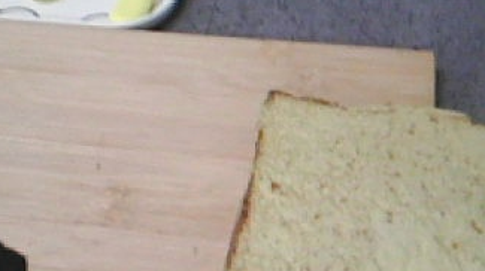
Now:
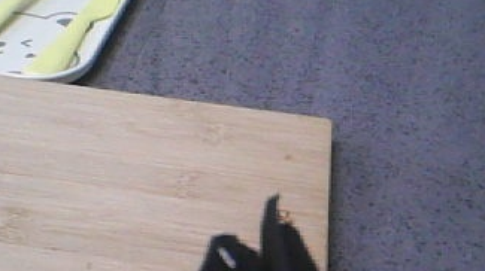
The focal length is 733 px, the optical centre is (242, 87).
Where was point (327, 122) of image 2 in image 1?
[429, 55]
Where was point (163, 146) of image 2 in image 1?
[257, 102]
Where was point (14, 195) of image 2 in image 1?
[116, 172]
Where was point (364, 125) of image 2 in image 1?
[472, 48]
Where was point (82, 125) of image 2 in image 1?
[174, 83]
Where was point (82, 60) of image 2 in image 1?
out of view
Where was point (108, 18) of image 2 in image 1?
out of view
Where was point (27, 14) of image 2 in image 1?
out of view
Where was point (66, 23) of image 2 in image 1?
out of view
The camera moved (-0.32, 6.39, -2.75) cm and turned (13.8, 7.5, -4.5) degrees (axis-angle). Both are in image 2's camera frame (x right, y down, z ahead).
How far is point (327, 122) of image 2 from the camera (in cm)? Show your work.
Match in image 1: (429, 55)
Lens distortion: small
Without the rotation = (429, 55) rotated by (-13.8, -7.5, 4.5) degrees = (327, 243)
Shift in y = 243 - 122 = 121 px
Pixels from centre = 243 - 87 = 156 px
Depth = (focal length * move down - pixels from centre * move ahead) / shift = (733 * 6.39 - 156 * (-2.75)) / 121 = (4683.87 - (-429)) / 121 = 5112.87 / 121 = 42.3 cm
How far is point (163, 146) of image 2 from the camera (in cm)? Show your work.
Match in image 1: (257, 102)
Lens distortion: small
Without the rotation = (257, 102) rotated by (-13.8, -7.5, 4.5) degrees = (151, 281)
Shift in y = 281 - 146 = 135 px
Pixels from centre = 281 - 87 = 194 px
Depth = (focal length * move down - pixels from centre * move ahead) / shift = (733 * 6.39 - 194 * (-2.75)) / 135 = (4683.87 - (-533.5)) / 135 = 5217.37 / 135 = 38.6 cm
